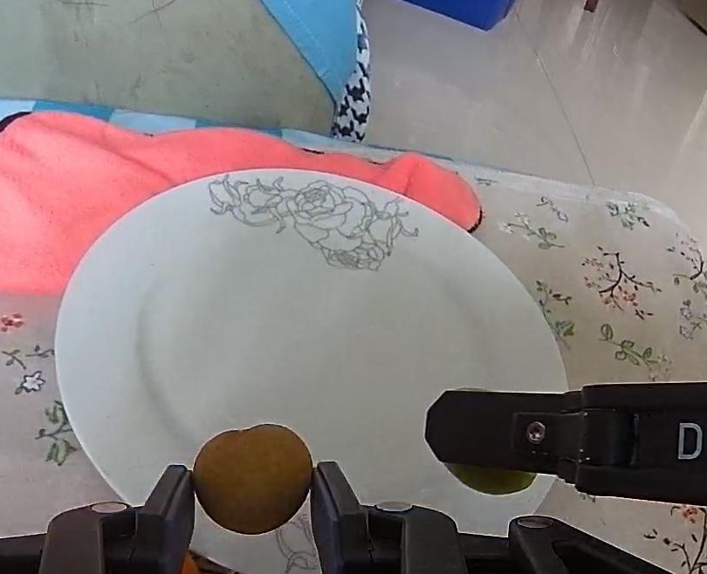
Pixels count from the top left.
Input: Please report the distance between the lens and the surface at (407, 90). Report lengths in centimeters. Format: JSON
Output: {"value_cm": 129.6}
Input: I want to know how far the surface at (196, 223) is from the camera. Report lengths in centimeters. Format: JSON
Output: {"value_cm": 28.6}
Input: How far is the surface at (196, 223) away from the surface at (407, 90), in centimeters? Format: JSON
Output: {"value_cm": 109.3}
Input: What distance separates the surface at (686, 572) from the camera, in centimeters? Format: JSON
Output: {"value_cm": 22.7}
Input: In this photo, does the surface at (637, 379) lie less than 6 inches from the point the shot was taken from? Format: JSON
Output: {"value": false}
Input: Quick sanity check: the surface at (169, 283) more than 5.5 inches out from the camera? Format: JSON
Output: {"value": true}
